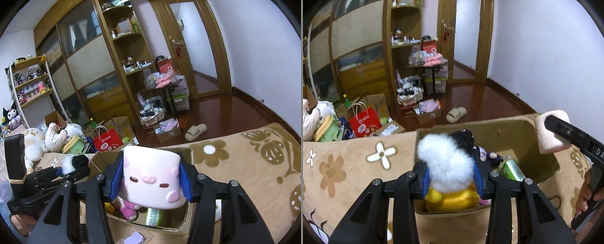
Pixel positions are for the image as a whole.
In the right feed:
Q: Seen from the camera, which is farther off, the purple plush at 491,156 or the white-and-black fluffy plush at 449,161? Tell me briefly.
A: I think the purple plush.
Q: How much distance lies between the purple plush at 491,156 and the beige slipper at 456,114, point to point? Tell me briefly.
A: roughly 85.4 centimeters
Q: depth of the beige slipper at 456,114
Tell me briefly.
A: Roughly 104.9 centimeters.
